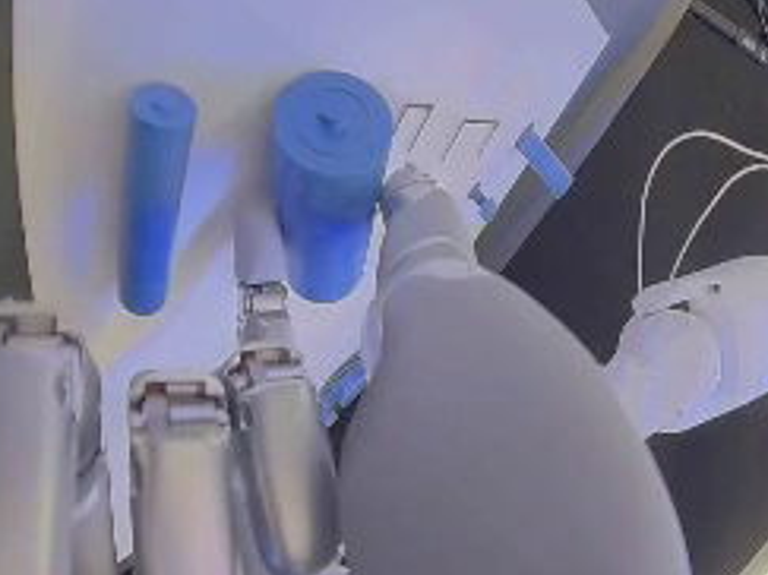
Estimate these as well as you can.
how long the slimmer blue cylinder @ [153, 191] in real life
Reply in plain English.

I'd say 4.9 cm.

